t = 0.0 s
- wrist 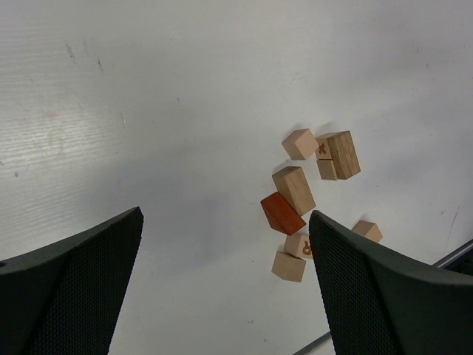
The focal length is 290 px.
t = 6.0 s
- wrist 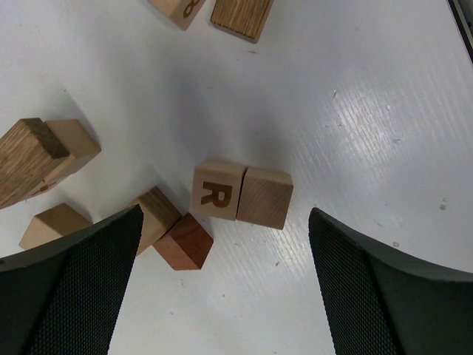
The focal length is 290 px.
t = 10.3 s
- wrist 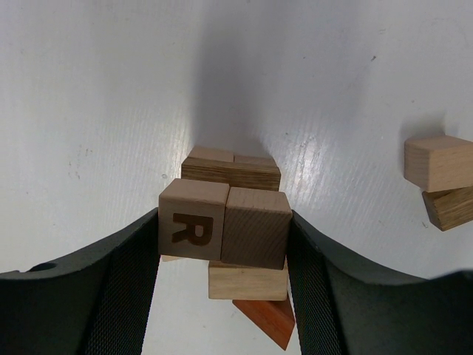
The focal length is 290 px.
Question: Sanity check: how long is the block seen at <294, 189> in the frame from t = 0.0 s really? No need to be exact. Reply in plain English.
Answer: The length of the block seen at <294, 189> in the frame from t = 0.0 s is about 0.07 m.

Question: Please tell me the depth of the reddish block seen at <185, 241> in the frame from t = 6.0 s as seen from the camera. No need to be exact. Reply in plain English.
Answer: Looking through the camera, the reddish block seen at <185, 241> in the frame from t = 6.0 s is about 0.18 m away.

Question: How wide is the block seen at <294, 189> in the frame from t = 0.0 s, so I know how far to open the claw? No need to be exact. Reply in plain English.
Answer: For the block seen at <294, 189> in the frame from t = 0.0 s, the width is 0.04 m.

